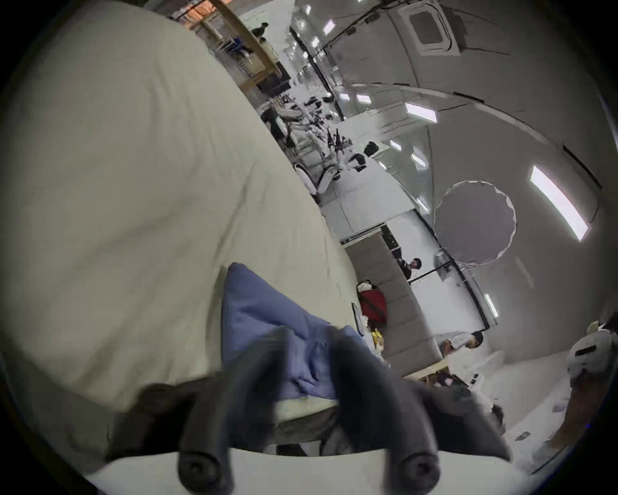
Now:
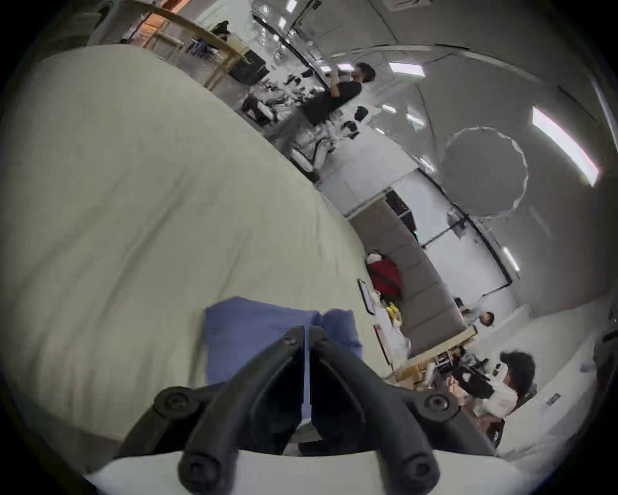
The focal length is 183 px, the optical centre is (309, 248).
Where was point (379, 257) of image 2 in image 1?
[369, 287]
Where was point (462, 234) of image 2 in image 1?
[445, 277]
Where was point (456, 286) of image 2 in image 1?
[436, 323]
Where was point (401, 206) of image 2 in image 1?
[392, 241]
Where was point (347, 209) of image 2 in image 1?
[343, 236]
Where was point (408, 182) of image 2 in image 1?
[402, 220]
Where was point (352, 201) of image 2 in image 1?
[348, 230]
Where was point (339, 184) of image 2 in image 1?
[337, 212]
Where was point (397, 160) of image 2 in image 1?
[396, 198]
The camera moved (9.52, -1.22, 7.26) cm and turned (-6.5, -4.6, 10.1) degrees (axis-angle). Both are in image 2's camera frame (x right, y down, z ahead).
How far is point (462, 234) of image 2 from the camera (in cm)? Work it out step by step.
Match in image 1: (445, 277)
Lens distortion: too large to triangulate
Estimated depth ≈ 517.4 cm
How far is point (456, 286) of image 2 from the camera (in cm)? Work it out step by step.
Match in image 1: (436, 323)
Lens distortion: too large to triangulate
Estimated depth ≈ 495.4 cm
